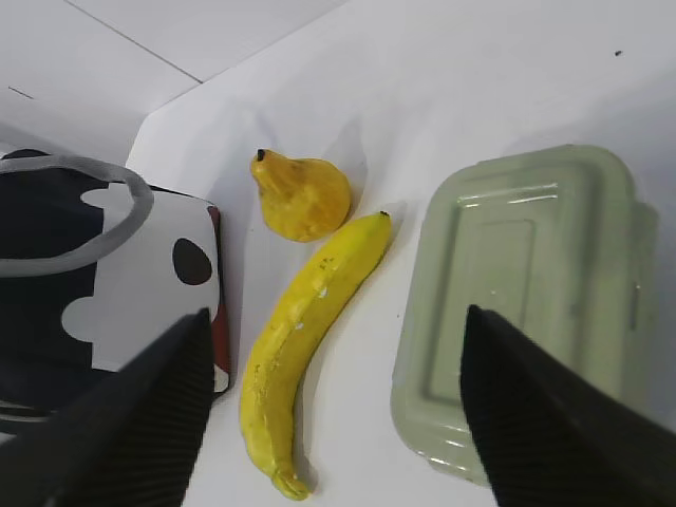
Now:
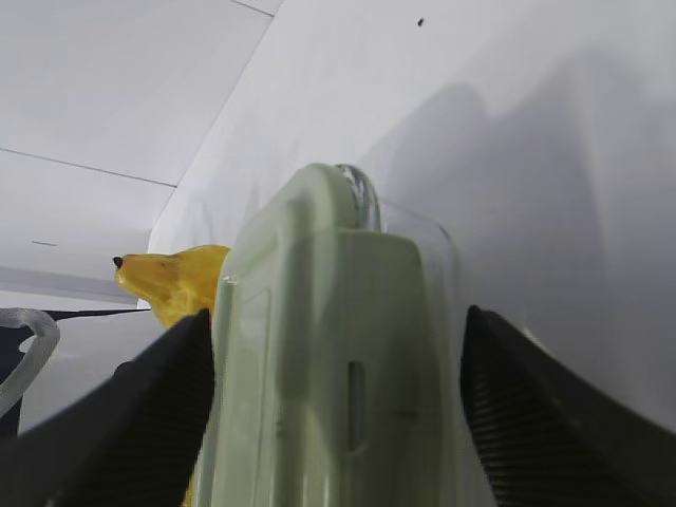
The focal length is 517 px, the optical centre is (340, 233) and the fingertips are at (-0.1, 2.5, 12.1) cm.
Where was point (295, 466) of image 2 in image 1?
[582, 334]
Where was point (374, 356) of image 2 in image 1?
[643, 280]
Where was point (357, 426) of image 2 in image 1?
[635, 317]
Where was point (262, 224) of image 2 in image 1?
[512, 170]
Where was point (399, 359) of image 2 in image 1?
[650, 285]
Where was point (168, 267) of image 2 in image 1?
[297, 171]
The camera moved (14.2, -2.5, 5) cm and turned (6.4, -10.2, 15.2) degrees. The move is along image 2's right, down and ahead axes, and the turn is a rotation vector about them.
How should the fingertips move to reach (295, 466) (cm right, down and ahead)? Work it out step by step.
In image 1: (582, 334)
Lens distortion: small
Without the rotation = (582, 334) rotated by (-6.4, 10.2, -15.2) degrees = (742, 320)
Shift in x = 742 − 295 = 447 px
Pixels from centre = 742 − 340 = 402 px
Depth = (focal length × move right − pixels from centre × move ahead) / shift = (517 × 14.2 − 402 × 5) / 447 = (7341.4 − 2010) / 447 = 5331.4 / 447 = 11.9 cm
Right of the camera = (x − centre x) × depth / focal length = (295 − 340) × 11.9 / 517 = -1.0 cm
Down from the camera = (y − centre y) × depth / focal length = (466 − 233) × 11.9 / 517 = 5.4 cm
From the fingertips = (right, down, depth) − fingertips = (-1.0, 5.4, 11.9) − (-0.1, 2.5, 12.1) = (-0.9, 2.9, -0.2) cm
Is that point where the fingertips would close? no
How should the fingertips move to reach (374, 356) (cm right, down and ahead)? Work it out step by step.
In image 1: (643, 280)
Lens distortion: small
Without the rotation = (643, 280) rotated by (-6.4, 10.2, -15.2) degrees = (796, 242)
Shift in x = 796 − 374 = 422 px
Pixels from centre = 796 − 340 = 456 px
Depth = (focal length × move right − pixels from centre × move ahead) / shift = (517 × 14.2 − 456 × 5) / 422 = (7341.4 − 2280) / 422 = 5061.4 / 422 = 12.0 cm
Right of the camera = (x − centre x) × depth / focal length = (374 − 340) × 12.0 / 517 = 0.8 cm
Down from the camera = (y − centre y) × depth / focal length = (356 − 233) × 12.0 / 517 = 2.9 cm
From the fingertips = (right, down, depth) − fingertips = (0.8, 2.9, 12.0) − (-0.1, 2.5, 12.1) = (0.9, 0.4, -0.1) cm
Is that point where the fingertips would close? yes
